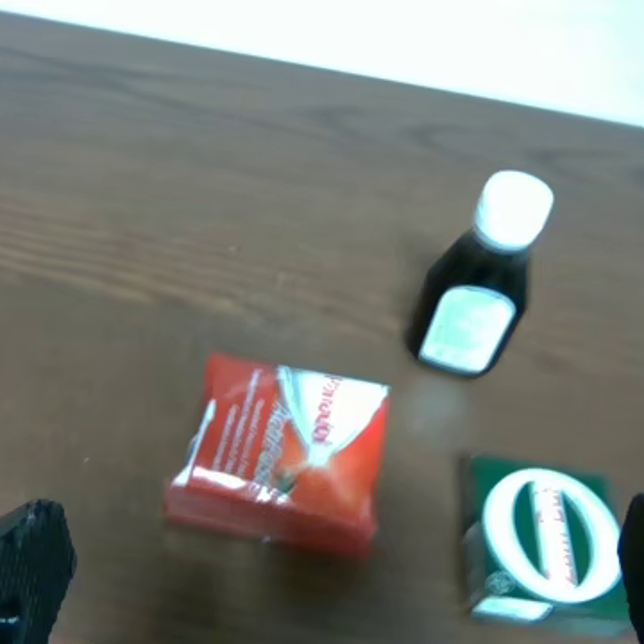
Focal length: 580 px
Nudging the green box at pixel (x=539, y=521) so it sits further from the image's vertical centre line means moving it which way, left or right? Return JSON.
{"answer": "right"}
Suppose the left side of the image were blacked out. Would the white cap at pixel (x=516, y=203) be hidden? Return JSON.
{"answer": "no"}
Starting from the centre of the picture, which direction leads toward the green box at pixel (x=539, y=521), left or right? Return JSON.
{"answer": "right"}
